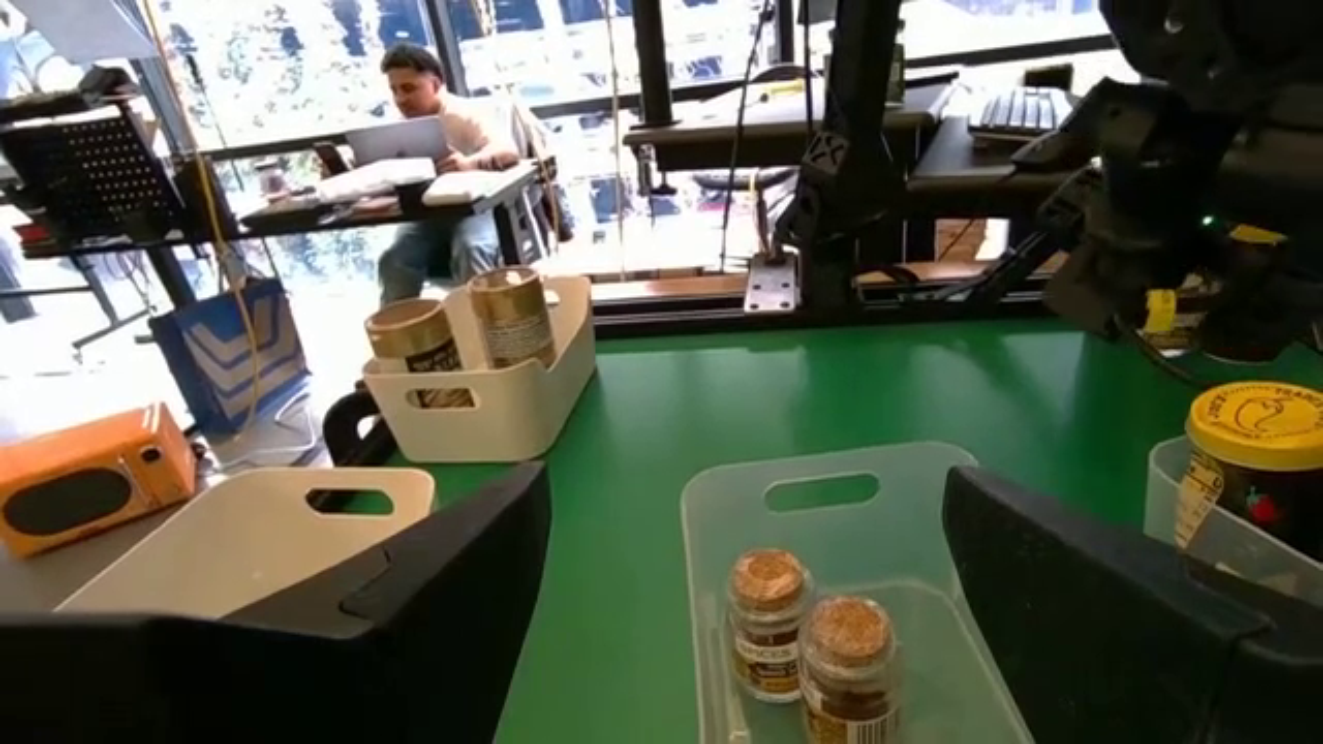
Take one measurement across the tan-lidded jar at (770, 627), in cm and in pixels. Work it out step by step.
Actual size ≈ 6.4 cm
Endpoints: (770, 550), (770, 701)
Size in the image = 701 − 550 = 151 px
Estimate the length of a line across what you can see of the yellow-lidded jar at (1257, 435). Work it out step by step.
Actual size ≈ 5.9 cm
Endpoints: (1250, 522), (1262, 382)
Size in the image = √((1262 − 1250)² + (522 − 382)²) = 141 px
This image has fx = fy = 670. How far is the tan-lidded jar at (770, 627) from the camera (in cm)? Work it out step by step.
Depth = focal length × actual size / size in the image = 670 × 6.4 / 151 = 28.4 cm
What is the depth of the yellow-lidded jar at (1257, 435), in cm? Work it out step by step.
Depth = focal length × actual size / size in the image = 670 × 5.9 / 141 = 28.0 cm
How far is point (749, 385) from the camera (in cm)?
57.3
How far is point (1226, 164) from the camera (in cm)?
33.6
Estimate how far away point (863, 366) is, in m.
0.578
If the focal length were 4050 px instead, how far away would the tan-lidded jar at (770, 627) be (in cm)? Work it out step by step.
Depth = focal length × actual size / size in the image = 4050 × 6.4 / 151 = 171.7 cm
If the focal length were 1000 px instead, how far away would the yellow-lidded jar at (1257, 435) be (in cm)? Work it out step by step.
Depth = focal length × actual size / size in the image = 1000 × 5.9 / 141 = 41.8 cm
